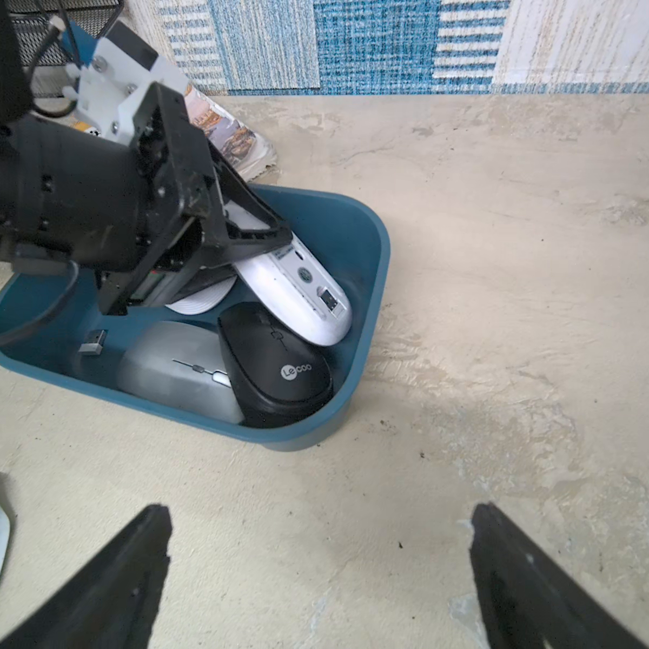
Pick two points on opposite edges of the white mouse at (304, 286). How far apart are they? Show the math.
Physical size ≈ 4.8 cm
Edges: (273, 314), (325, 269)
Size in pixels = sqrt((325 - 273)^2 + (314 - 269)^2) = 69 px
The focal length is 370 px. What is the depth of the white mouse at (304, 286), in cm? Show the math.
Distance = focal length * physical size / size in pixels = 370 * 4.8 / 69 = 25.7 cm
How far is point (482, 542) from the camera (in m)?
0.090
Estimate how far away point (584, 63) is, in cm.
40.4
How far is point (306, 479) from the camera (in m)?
0.223
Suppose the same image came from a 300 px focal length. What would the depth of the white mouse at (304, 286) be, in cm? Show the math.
Distance = focal length * physical size / size in pixels = 300 * 4.8 / 69 = 20.9 cm
